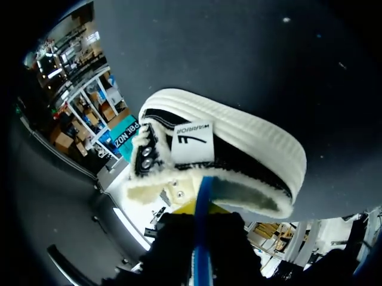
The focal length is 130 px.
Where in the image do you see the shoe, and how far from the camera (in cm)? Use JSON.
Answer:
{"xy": [239, 140], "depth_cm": 9.8}

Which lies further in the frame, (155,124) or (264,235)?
(264,235)

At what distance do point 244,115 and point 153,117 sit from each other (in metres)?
0.108

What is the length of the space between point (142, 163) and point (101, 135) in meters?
3.128

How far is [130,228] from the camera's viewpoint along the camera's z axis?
105.99 inches

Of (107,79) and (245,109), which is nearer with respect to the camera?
(245,109)

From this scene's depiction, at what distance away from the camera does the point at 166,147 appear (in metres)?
0.115

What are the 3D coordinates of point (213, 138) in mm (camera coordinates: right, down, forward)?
(13, -11, 106)

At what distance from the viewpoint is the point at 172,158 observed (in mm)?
106

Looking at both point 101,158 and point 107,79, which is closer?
point 107,79

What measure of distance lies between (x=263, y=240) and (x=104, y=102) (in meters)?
4.943

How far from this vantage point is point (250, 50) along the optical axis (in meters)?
0.058

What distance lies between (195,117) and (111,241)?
4.409 metres

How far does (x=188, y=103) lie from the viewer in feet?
0.425

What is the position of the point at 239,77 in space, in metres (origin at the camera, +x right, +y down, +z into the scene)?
(0.031, -0.059, 0.081)

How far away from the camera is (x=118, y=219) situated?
2763mm

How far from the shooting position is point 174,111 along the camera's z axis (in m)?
0.133

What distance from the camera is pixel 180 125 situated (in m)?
0.119
